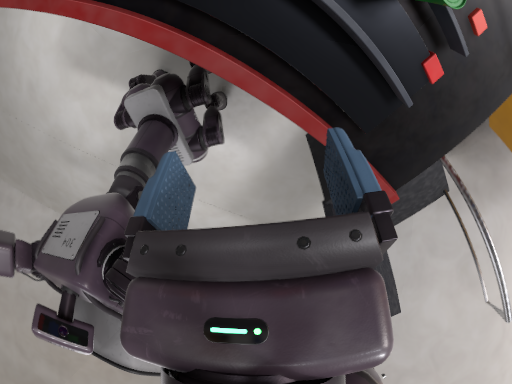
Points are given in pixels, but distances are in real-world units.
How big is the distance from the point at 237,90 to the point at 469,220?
2417mm

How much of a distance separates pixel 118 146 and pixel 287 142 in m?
1.53

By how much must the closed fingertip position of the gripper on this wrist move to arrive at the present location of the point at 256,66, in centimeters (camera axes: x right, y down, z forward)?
(0.3, -16.4, 12.7)

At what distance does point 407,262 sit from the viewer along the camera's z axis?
1.63m

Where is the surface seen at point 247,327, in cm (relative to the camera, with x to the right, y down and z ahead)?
(-0.2, 3.8, 4.7)

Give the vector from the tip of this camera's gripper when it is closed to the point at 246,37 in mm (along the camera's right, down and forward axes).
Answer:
(-11, -193, 91)

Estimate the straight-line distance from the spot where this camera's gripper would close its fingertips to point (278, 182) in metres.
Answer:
1.84

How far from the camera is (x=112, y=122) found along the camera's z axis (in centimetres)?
132.3

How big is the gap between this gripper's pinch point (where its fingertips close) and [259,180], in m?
1.80

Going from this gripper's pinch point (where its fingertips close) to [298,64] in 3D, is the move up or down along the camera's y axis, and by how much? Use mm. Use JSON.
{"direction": "up", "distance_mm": 159}

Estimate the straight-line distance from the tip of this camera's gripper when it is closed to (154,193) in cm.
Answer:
6.5

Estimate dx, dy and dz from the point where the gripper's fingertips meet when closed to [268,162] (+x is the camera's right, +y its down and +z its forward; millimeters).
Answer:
(111, -237, 1615)

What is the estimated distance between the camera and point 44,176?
174.7 cm

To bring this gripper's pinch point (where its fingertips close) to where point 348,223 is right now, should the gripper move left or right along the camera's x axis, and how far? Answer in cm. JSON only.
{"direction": "right", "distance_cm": 3.3}

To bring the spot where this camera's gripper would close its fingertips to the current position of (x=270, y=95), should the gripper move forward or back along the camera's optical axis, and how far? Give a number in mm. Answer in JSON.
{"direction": "forward", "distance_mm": 142}

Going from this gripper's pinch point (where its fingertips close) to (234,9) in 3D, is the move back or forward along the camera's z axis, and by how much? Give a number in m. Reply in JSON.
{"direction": "forward", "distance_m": 0.048}

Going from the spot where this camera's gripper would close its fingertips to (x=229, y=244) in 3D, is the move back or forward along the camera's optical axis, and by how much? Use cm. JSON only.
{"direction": "back", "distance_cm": 6.4}

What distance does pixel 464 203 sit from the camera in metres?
1.25

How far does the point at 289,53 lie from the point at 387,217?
0.26 m

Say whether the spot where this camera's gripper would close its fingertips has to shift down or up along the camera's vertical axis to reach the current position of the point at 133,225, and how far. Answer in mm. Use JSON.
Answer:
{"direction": "down", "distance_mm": 37}
